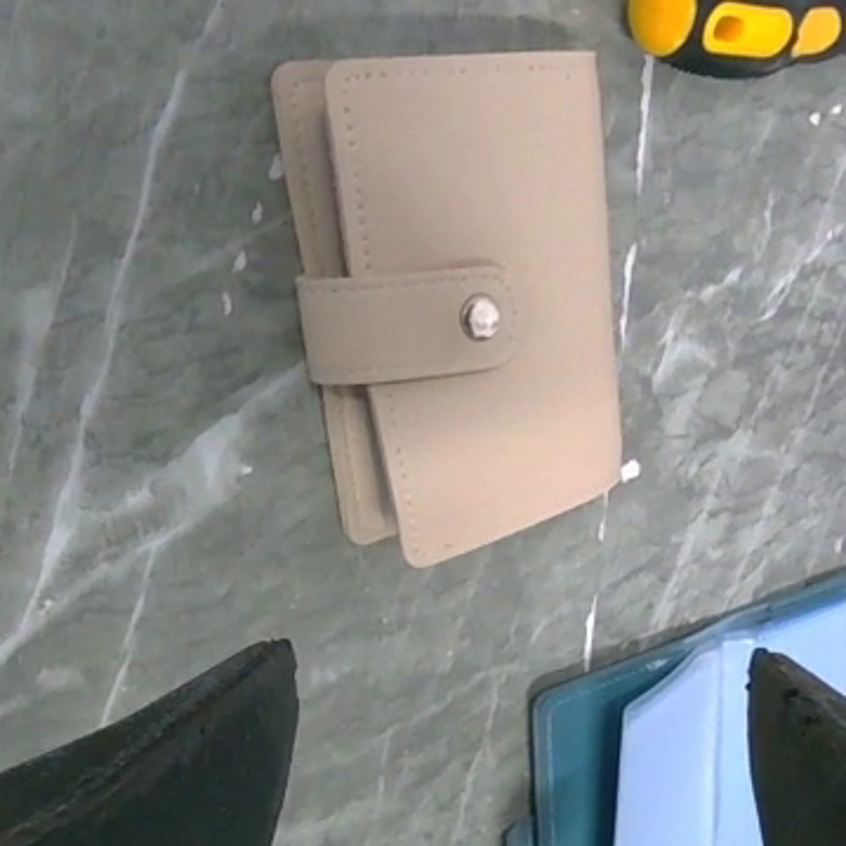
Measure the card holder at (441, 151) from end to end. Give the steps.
True size ~ 10.5 cm
Endpoints: (435, 56), (464, 552)
Size in pixels = sqrt((464 - 435)**2 + (552 - 56)**2) = 497 px
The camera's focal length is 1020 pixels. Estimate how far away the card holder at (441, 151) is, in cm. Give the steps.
Distance from the camera = focal length * true size / size in pixels = 1020 * 10.5 / 497 = 21.5 cm
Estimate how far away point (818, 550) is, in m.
0.36
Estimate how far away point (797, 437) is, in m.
0.34
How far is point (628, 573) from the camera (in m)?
0.30
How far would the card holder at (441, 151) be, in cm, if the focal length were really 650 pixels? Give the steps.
Distance from the camera = focal length * true size / size in pixels = 650 * 10.5 / 497 = 13.7 cm
